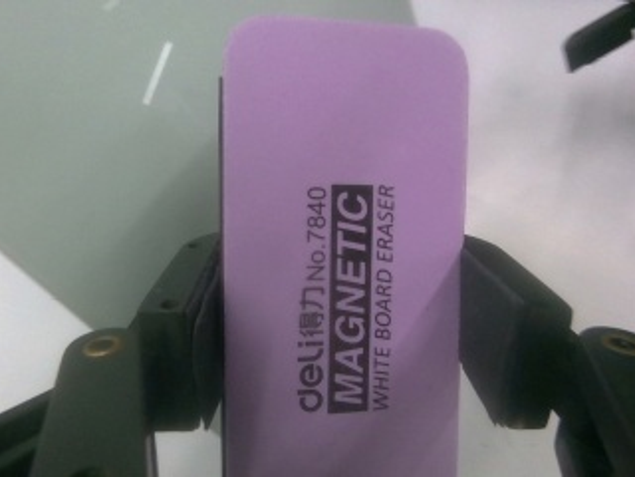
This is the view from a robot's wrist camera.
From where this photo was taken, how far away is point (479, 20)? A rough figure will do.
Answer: About 44 centimeters.
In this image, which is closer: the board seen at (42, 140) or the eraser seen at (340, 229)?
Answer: Going with the eraser.
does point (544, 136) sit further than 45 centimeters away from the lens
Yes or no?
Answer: No
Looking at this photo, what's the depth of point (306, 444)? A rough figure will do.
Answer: The depth is 8 centimeters.
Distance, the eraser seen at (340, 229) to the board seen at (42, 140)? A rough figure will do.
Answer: My estimate is 8 centimeters.
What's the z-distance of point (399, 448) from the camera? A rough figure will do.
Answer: Looks like 9 centimeters.
